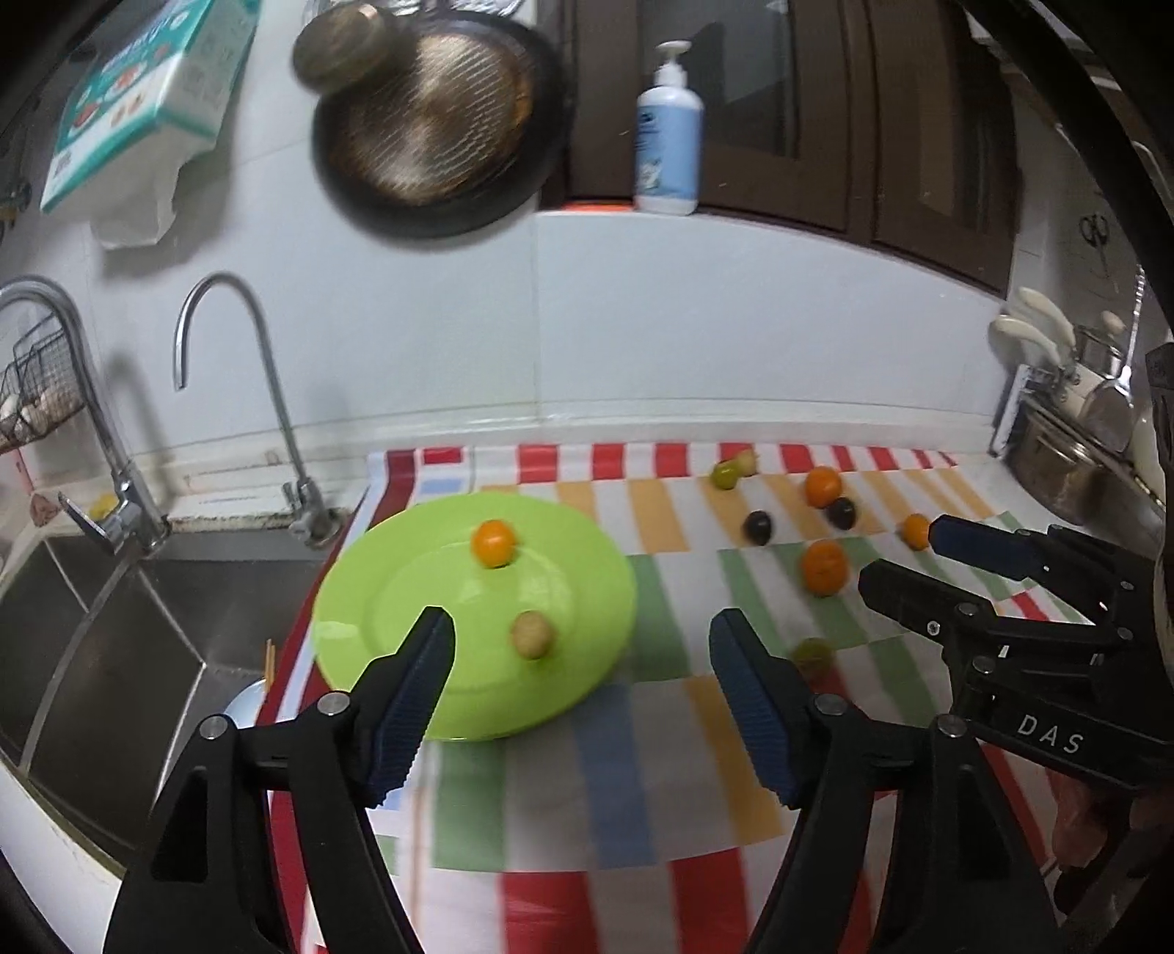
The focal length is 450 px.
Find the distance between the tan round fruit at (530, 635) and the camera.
It's about 25.5 centimetres away.
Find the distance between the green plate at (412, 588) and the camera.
It's about 30.9 centimetres away.
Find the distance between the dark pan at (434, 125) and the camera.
It's about 24.3 centimetres away.
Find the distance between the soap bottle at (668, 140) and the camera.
It's about 30.6 centimetres away.
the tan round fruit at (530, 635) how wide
Approximately 2.7 centimetres.
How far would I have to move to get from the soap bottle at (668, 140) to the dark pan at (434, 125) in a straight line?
Roughly 20.5 centimetres in a straight line.
